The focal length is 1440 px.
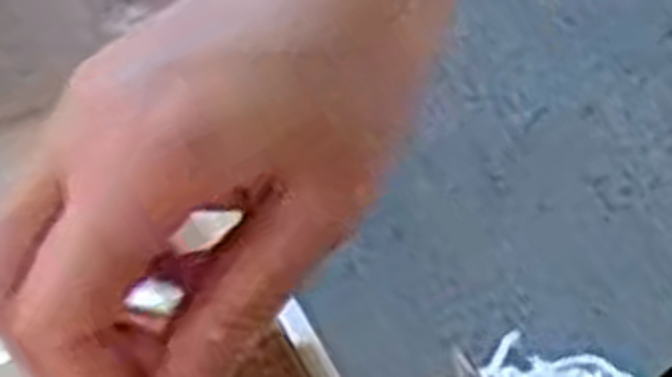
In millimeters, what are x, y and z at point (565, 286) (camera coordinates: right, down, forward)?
(189, 81, 1196)

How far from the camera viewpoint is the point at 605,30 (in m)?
1.399

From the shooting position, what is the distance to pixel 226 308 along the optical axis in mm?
306

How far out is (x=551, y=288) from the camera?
3.913 feet

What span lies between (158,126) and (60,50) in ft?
0.399

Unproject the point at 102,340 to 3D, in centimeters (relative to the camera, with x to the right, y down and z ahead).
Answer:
(-4.9, 3.2, 30.2)

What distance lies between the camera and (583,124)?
137.9 centimetres

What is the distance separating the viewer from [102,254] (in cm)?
29.0

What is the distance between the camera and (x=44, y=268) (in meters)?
0.291

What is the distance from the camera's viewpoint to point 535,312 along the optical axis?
46.51 inches

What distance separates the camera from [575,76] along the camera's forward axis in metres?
1.385

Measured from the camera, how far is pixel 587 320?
118.6cm

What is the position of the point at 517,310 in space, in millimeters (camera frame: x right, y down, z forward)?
(150, 101, 1200)
